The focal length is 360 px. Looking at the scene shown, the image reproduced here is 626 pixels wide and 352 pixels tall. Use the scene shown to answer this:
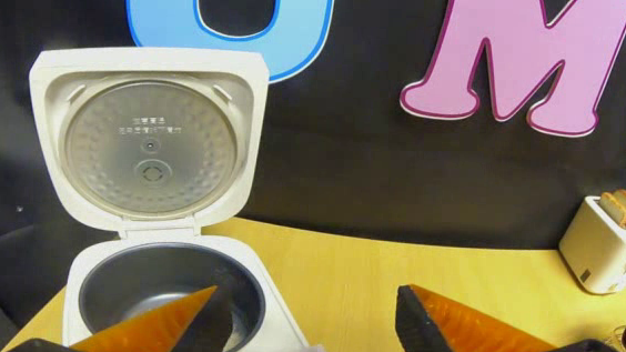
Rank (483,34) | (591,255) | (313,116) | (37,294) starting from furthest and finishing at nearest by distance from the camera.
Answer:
(37,294), (591,255), (313,116), (483,34)

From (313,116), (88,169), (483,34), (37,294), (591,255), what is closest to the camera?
(88,169)

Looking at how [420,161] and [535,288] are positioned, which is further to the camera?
[535,288]

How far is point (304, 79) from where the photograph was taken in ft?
1.50

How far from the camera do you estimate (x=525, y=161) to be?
1.713 ft

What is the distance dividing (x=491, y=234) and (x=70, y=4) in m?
0.90

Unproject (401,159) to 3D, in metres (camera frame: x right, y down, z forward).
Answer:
(0.138, -0.028, 0.543)

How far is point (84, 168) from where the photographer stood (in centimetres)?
33.5

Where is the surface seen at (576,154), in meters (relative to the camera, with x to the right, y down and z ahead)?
(0.463, -0.025, 0.501)

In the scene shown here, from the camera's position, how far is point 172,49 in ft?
1.00

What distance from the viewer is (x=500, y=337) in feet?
0.32

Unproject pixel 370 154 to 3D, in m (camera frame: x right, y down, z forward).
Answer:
(0.088, -0.036, 0.541)

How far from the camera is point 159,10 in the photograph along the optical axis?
1.302 feet

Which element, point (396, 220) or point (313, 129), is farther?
point (396, 220)

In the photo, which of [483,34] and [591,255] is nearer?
[483,34]

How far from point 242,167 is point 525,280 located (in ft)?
2.11

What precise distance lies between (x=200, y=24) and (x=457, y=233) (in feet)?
2.04

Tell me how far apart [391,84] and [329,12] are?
0.14 metres

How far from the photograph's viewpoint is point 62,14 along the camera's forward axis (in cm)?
40.3

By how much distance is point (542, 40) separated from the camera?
37.5cm

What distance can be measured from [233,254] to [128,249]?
13.5 cm

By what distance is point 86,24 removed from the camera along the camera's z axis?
41.5 cm

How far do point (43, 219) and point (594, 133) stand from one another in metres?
1.13
